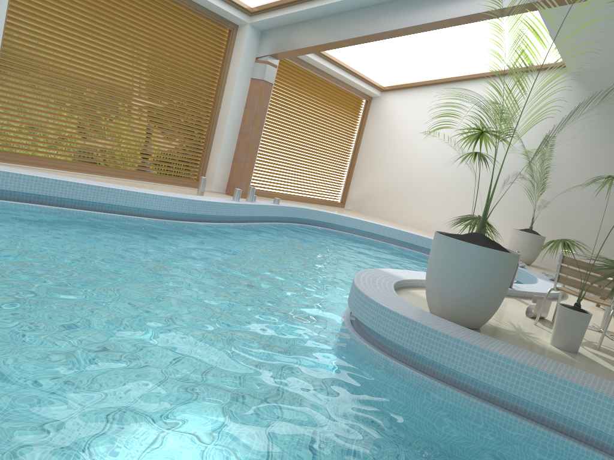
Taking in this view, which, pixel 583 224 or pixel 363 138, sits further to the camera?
pixel 363 138

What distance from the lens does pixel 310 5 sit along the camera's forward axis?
8636 millimetres

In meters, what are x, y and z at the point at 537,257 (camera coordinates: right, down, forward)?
(5.04, 0.61, 11.61)

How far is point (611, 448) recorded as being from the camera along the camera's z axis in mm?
3013

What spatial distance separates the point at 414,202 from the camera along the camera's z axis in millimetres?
13226

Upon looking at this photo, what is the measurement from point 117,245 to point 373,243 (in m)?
6.03

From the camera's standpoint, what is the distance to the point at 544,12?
3.44 m

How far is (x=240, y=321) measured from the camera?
12.2 feet

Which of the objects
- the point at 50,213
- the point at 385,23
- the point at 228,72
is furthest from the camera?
the point at 228,72

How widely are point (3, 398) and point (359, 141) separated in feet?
41.2

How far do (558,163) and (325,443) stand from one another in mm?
10800

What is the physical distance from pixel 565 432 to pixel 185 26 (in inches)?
320

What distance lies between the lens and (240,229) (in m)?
7.94

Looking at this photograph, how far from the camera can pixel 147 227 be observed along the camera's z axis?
20.7 ft

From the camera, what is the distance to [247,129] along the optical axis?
9790 millimetres

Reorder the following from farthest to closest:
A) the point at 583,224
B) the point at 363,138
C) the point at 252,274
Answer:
1. the point at 363,138
2. the point at 583,224
3. the point at 252,274

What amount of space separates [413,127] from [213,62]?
226 inches

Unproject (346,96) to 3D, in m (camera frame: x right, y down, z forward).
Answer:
(0.98, -3.36, 13.32)

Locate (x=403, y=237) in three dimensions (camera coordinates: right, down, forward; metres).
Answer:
(1.95, 0.15, 10.71)

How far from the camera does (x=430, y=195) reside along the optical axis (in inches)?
512

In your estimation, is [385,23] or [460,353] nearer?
[460,353]

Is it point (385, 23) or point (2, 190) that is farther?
point (385, 23)

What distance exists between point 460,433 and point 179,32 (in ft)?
26.0
